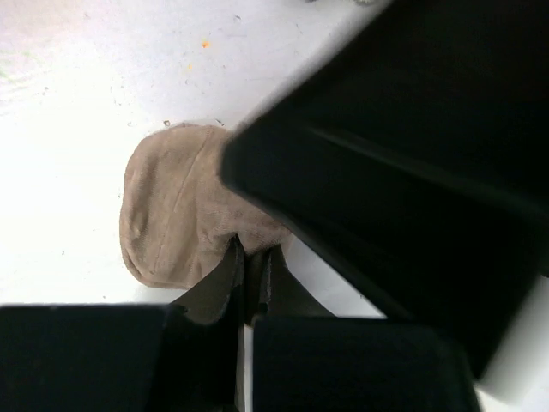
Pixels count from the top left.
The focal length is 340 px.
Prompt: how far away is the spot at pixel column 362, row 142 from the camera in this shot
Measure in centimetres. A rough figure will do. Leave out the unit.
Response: 7

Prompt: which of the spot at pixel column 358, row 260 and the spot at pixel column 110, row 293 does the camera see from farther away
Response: spot at pixel column 110, row 293

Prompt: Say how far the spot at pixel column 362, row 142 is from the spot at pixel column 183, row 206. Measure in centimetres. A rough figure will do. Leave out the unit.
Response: 11

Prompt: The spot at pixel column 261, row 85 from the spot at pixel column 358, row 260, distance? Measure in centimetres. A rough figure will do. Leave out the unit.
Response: 13

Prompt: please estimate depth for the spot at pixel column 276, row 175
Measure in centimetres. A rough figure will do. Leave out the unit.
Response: 8

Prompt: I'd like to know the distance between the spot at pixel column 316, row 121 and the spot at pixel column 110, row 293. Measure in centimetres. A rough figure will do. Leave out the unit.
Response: 14

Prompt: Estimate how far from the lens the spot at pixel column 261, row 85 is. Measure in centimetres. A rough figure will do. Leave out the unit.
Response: 17

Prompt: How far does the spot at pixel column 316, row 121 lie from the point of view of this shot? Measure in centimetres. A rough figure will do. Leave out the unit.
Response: 7

